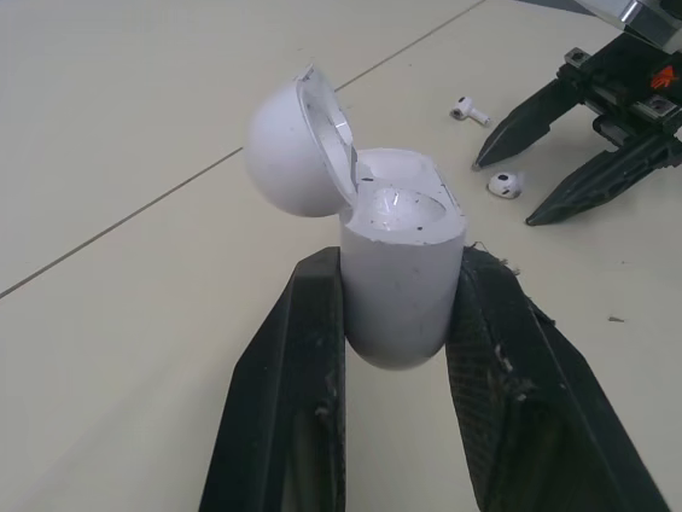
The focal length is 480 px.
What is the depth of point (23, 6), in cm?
48.4
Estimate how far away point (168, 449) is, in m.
0.154
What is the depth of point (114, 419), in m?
0.161
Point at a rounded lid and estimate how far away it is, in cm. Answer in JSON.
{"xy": [301, 155], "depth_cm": 7.0}
